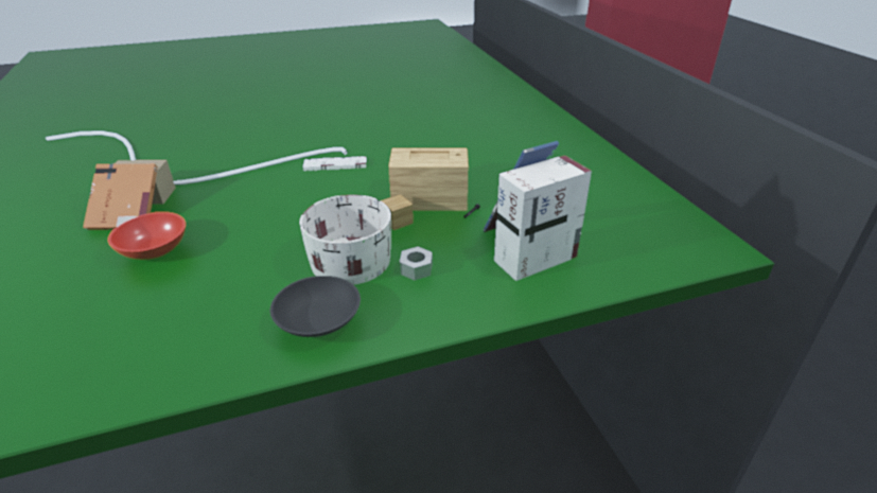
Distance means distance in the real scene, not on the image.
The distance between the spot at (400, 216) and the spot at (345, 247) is 15.0 cm.
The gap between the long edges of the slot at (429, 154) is 3.1 cm.
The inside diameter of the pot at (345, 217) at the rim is 10.8 cm.
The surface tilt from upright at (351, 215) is 3 deg.
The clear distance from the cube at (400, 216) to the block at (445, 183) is 0.9 cm.
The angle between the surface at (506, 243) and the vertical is 0 deg.
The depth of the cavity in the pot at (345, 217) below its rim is 6.4 cm.
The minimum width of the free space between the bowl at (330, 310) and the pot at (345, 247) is 1.0 cm.
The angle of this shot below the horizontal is 35 deg.
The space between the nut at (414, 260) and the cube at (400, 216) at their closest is 7.9 cm.
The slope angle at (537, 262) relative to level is 90 deg.
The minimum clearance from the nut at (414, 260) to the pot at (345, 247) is 1.6 cm.
